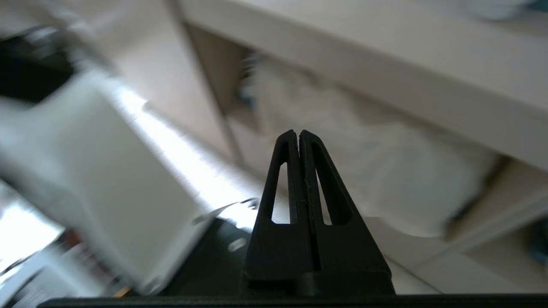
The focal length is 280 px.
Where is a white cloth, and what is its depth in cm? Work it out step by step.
Location: (376, 170)
Opposite edges: (255, 110), (471, 201)
Size in the image = √((471 - 255)² + (201 - 110)²) = 234 px
Actual size ≈ 64.8 cm
Distance = focal length × actual size / size in the image = 280 × 64.8 / 234 = 77.5 cm
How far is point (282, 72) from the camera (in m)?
0.854
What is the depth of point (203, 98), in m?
0.950
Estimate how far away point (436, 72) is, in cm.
37.5
